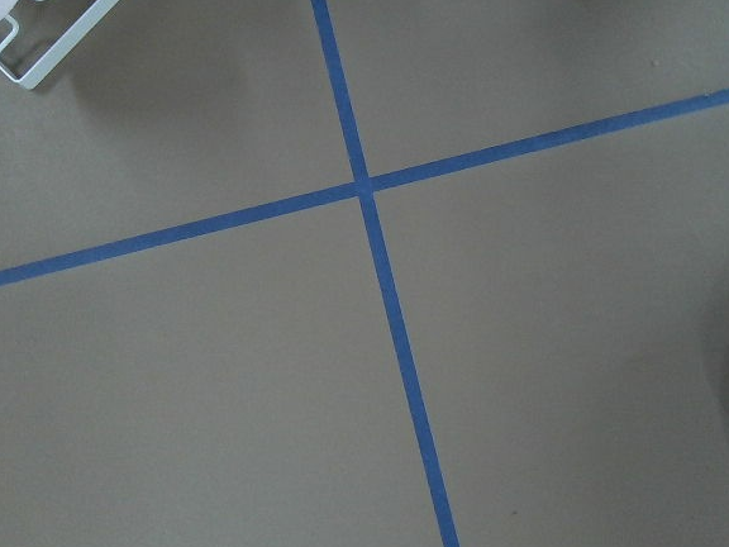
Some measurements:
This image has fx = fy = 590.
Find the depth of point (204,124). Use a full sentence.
In camera coordinates, point (204,124) has a depth of 15.6 inches.

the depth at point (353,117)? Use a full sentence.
The distance from the camera to point (353,117) comes out to 15.4 inches.

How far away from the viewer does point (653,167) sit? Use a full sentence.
The estimated depth of point (653,167) from the camera is 14.9 inches.

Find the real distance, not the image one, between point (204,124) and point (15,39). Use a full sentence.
Measured in 3D, the distance from point (204,124) to point (15,39) is 5.5 inches.

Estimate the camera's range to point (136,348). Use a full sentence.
The depth of point (136,348) is 15.5 inches.

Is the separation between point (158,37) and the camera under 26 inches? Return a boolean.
true

